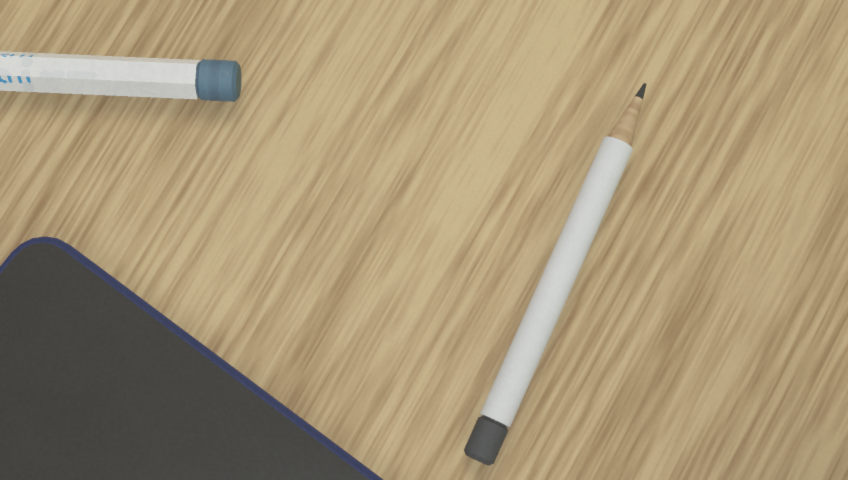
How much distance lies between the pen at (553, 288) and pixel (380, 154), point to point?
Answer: 5.9 centimetres
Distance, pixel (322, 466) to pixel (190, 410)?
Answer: 3.6 centimetres
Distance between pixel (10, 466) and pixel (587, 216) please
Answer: 15.9 centimetres
